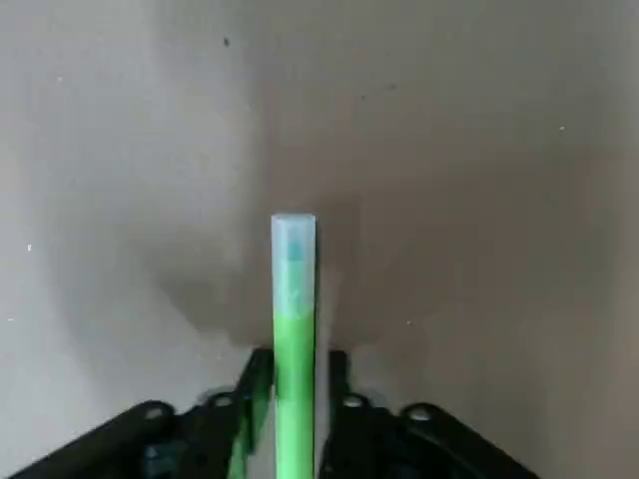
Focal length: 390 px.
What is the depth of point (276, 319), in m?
0.137
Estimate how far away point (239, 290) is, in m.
0.141
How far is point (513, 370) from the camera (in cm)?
15.7
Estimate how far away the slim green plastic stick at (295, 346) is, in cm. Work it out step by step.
Real size ≈ 1.5 cm
Edge pixels: (273, 346), (315, 346)
Size in the image = 315 − 273 = 42 px
Distance from the camera = focal length × real size / size in the image = 390 × 1.5 / 42 = 13.9 cm
